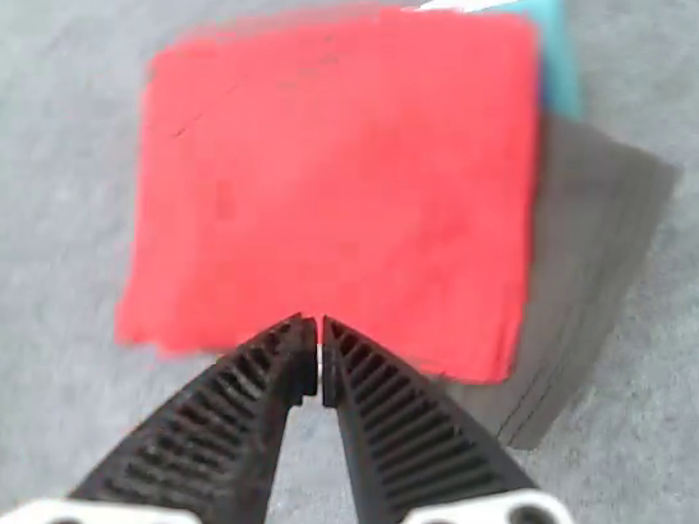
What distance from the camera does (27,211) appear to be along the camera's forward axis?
0.966 ft

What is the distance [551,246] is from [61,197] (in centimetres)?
23.6

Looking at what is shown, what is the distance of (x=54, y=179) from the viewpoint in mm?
295

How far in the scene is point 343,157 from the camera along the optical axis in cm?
24.1

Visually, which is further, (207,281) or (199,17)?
(199,17)

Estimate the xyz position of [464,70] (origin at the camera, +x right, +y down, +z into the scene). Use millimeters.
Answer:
(47, -77, 235)

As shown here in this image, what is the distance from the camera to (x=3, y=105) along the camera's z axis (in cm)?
29.4

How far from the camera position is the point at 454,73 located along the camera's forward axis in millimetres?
236

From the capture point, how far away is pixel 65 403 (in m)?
0.296

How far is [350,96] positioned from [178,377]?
0.539 ft

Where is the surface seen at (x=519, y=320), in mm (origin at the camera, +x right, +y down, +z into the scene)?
(69, 24, 237)

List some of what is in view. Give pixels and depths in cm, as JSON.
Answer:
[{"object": "folded red cloth shirt", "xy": [334, 173], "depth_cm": 24.2}, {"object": "folded dark grey shirt", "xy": [588, 249], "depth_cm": 23.6}]

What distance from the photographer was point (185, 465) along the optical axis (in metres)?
0.086

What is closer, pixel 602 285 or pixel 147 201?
pixel 602 285

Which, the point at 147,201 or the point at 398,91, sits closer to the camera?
the point at 398,91

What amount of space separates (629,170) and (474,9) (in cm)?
9.6

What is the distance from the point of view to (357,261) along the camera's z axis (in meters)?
0.242

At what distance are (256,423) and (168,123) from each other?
200 millimetres
